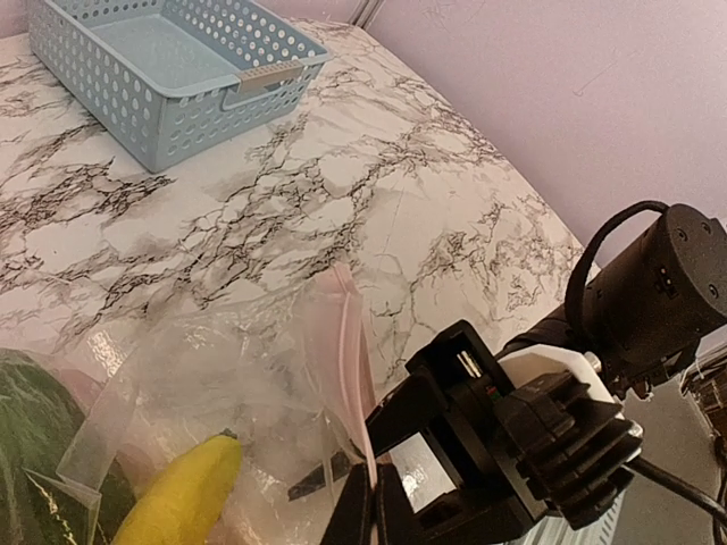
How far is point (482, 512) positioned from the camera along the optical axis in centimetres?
12.6

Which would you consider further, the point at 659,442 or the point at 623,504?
the point at 659,442

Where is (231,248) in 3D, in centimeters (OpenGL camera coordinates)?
(-10.1, 2.3, -26.4)

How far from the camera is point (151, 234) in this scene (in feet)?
0.774

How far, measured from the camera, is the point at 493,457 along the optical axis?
13.3 centimetres

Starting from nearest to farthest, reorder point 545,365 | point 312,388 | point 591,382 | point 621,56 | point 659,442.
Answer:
point 591,382 < point 545,365 < point 312,388 < point 659,442 < point 621,56

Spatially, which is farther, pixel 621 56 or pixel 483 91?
pixel 483 91

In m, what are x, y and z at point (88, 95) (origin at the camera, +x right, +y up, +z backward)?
(-0.240, 0.156, -0.238)

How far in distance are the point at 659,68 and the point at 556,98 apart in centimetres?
20.0

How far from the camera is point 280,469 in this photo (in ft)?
0.650

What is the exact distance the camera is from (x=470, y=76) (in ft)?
2.118

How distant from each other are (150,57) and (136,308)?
1.013 ft

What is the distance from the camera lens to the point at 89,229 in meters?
0.211

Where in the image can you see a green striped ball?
(28, 444)

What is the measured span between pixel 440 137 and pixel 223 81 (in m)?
0.383

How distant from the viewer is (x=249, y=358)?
0.746 ft

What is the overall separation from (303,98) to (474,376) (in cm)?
39.2

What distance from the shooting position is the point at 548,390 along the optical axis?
80mm
